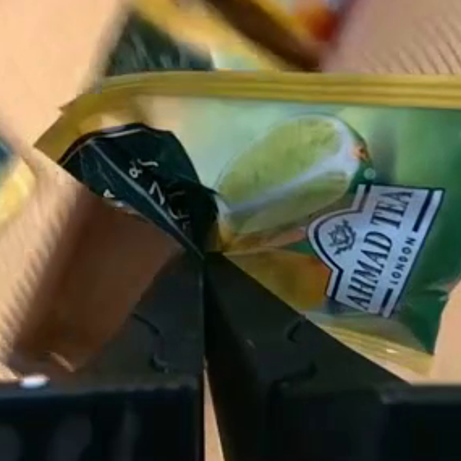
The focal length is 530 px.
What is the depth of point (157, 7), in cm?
19.5
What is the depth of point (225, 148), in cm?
9.6
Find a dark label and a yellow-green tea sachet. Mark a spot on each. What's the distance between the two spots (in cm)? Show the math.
Dark label: at (194, 233), depth ≈ 10.6 cm
Yellow-green tea sachet: at (316, 212), depth ≈ 9.7 cm
Offset in the image plane ≈ 2.2 cm
Depth offset = 10.6 - 9.7 = 0.9 cm
Straight-line distance = √(offset in the image plane² + depth offset²) = √(2.2² + 0.9²) = 2.4 cm
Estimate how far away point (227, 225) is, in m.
0.103
